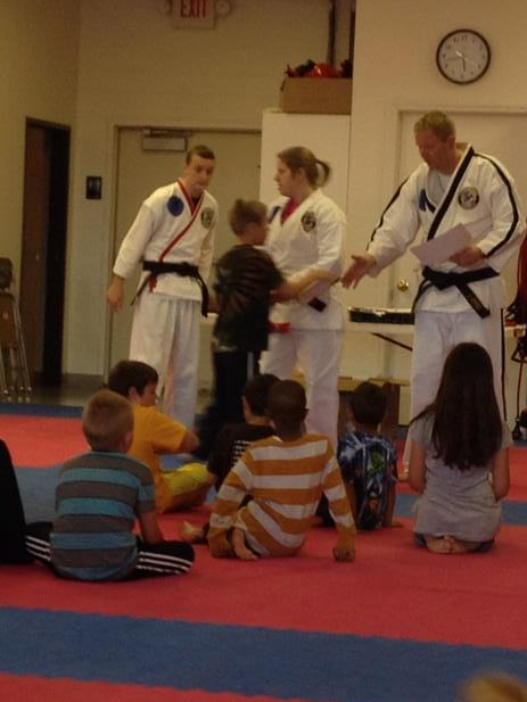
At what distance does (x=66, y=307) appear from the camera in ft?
44.6

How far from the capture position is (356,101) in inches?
416

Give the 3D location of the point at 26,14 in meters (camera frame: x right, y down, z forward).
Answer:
(-1.96, -2.80, 12.35)

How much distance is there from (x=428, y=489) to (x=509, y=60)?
551cm

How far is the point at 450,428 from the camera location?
5.44 meters

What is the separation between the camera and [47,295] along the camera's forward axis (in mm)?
13492

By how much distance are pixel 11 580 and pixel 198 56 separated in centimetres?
900

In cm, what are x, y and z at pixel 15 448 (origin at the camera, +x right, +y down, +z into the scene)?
(-138, 54, 828)

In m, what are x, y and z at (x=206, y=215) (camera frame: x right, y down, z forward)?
(-0.30, -0.71, 7.82)

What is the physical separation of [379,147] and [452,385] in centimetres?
535

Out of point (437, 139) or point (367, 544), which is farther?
point (437, 139)

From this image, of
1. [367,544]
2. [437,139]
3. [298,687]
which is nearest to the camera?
[298,687]

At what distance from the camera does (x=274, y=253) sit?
7.27 metres

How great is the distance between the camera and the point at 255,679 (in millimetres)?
3520

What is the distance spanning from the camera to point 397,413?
9875mm

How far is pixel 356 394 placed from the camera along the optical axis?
5.92 meters

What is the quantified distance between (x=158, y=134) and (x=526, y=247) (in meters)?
4.27

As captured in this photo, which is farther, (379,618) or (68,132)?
(68,132)

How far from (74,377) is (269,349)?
261 inches

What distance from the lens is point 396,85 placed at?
415 inches

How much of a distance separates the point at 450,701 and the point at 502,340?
12.7ft

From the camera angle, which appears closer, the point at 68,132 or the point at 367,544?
the point at 367,544

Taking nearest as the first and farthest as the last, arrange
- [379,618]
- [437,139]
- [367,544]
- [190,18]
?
1. [379,618]
2. [367,544]
3. [437,139]
4. [190,18]
